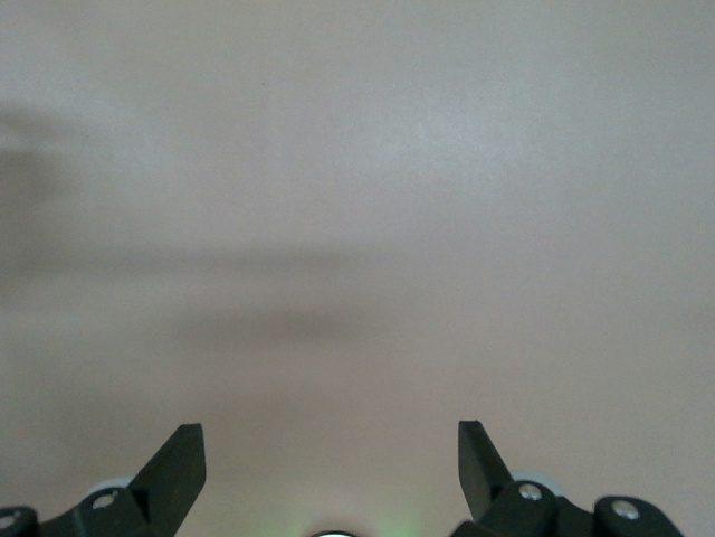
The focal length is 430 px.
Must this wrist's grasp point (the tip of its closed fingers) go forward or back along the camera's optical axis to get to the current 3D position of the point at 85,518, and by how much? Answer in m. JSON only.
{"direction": "back", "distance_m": 0.066}

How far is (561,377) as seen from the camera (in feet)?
2.025

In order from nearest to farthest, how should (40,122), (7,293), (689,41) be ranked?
(689,41) < (40,122) < (7,293)

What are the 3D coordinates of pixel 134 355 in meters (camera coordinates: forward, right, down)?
(0.633, -0.333, 0.125)

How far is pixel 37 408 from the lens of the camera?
0.654m

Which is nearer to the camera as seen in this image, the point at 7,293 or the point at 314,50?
the point at 314,50

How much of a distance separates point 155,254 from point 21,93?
0.267m

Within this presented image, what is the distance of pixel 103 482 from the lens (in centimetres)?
68.2

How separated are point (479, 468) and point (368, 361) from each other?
20.11 inches

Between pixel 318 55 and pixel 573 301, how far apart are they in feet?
1.542

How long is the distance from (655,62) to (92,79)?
712mm

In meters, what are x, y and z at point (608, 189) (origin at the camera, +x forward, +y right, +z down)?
(0.561, 0.324, -0.105)

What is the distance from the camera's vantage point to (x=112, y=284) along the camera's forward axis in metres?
0.614

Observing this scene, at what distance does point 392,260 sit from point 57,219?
0.471 m

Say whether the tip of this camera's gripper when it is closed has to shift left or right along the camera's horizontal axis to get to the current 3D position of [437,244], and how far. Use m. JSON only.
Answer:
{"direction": "right", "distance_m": 0.115}

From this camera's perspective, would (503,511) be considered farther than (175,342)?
No

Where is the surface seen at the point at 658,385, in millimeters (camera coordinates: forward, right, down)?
(614, 427, 165)

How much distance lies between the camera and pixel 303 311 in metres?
0.613

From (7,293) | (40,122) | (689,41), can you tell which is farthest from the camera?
(7,293)

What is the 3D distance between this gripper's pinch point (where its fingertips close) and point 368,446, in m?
0.531

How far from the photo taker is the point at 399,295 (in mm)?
604

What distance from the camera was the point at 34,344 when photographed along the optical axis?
2.079ft

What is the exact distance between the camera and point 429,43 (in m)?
0.532

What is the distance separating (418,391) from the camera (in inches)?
24.83

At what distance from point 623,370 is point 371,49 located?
559 mm

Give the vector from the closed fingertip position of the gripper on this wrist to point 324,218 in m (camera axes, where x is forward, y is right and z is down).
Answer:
(0.423, -0.038, -0.129)

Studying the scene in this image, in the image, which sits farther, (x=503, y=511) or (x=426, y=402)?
(x=426, y=402)
